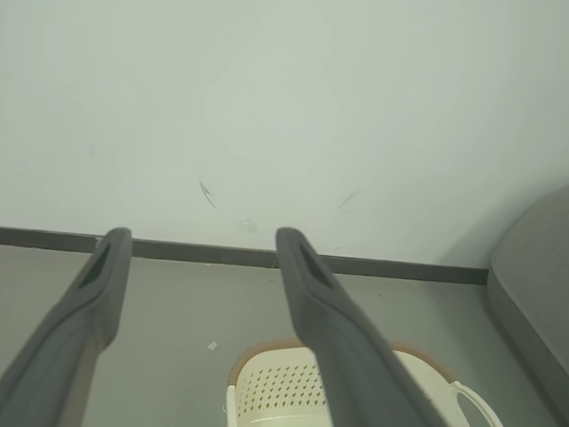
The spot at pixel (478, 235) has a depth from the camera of seventy-seven centimetres.
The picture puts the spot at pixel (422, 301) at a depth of seventy-seven centimetres.
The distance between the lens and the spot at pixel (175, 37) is forty-four centimetres.
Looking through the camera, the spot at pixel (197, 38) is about forty-four centimetres away.
